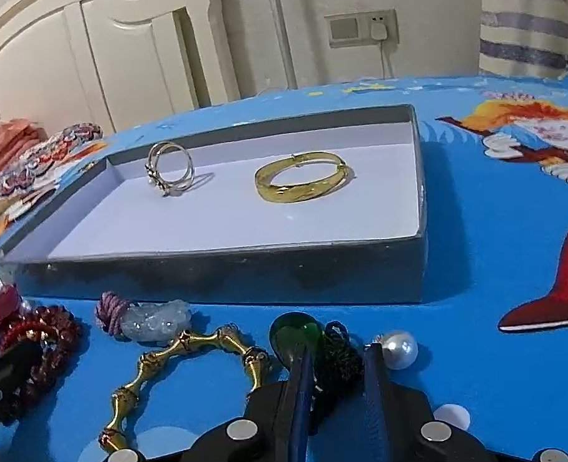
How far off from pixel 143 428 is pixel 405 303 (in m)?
0.116

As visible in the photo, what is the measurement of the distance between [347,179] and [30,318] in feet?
0.712

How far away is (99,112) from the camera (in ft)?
3.717

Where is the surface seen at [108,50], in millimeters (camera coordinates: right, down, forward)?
(-549, -552, 1002)

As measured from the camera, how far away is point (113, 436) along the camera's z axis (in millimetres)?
118

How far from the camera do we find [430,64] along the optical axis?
0.869 m

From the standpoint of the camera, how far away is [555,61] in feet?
1.626

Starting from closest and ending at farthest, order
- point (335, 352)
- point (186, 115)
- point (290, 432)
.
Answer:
point (290, 432), point (335, 352), point (186, 115)

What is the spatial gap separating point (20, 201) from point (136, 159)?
24.4 cm

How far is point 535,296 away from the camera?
0.132 m

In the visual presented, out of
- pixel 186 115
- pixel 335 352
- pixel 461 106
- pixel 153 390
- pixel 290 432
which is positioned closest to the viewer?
pixel 290 432

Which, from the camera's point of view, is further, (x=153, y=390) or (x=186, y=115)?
(x=186, y=115)

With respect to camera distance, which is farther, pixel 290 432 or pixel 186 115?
pixel 186 115

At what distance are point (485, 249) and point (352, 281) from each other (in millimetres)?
71

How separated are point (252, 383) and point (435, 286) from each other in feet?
0.278

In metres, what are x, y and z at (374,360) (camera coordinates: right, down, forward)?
(0.025, 0.036, 0.102)

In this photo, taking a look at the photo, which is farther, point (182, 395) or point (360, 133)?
point (360, 133)

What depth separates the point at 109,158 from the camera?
1.176ft

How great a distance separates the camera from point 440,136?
0.291 metres

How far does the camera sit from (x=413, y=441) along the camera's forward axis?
0.218ft

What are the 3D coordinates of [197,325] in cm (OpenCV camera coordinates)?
(-4.0, 4.1, 16.8)

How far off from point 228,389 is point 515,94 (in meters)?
0.430

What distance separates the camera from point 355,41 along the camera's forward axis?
889 mm
